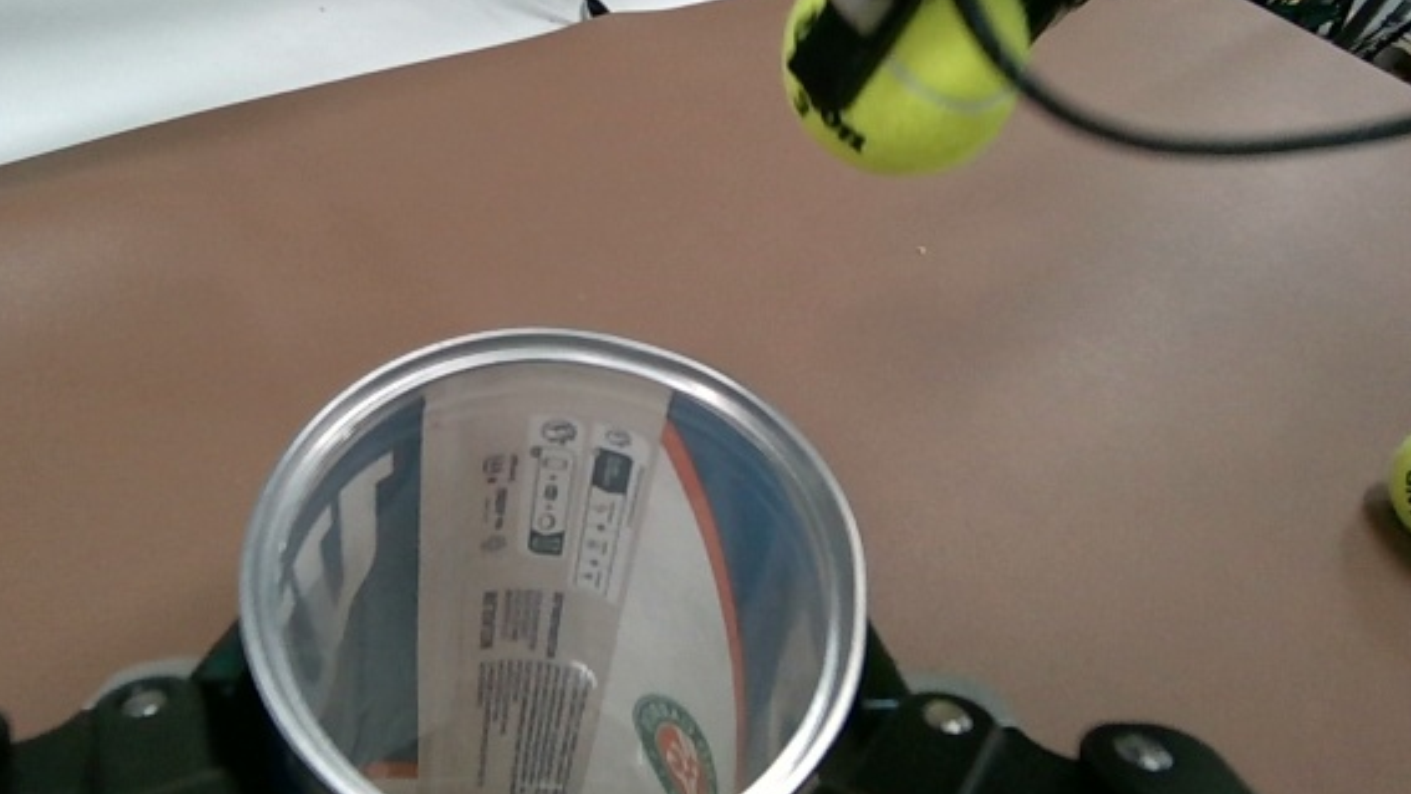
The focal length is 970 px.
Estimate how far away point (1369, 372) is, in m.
0.549
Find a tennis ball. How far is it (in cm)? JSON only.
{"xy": [929, 110], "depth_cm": 26.7}
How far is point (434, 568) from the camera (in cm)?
16.5
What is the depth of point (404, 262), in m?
0.439
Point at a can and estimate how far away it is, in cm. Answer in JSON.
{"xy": [553, 573], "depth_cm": 17.2}
